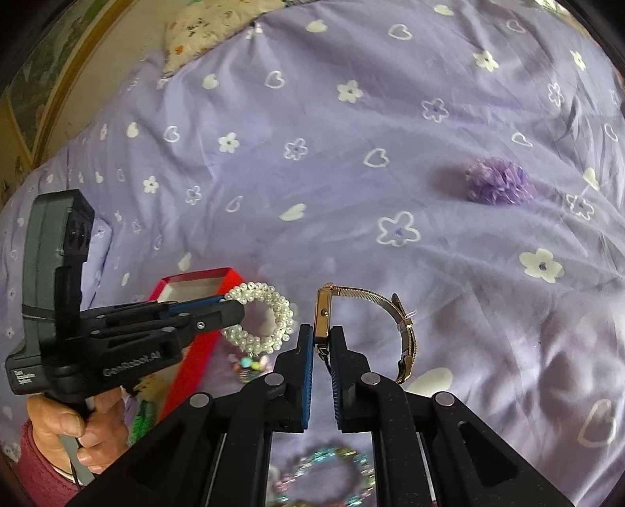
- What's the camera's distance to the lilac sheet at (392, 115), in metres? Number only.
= 0.331
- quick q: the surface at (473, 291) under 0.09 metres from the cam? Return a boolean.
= false
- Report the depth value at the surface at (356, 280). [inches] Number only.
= 8.2
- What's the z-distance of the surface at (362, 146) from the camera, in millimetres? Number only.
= 343
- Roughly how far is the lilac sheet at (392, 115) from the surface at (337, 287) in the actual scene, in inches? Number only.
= 13.1
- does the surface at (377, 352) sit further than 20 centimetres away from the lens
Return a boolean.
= false
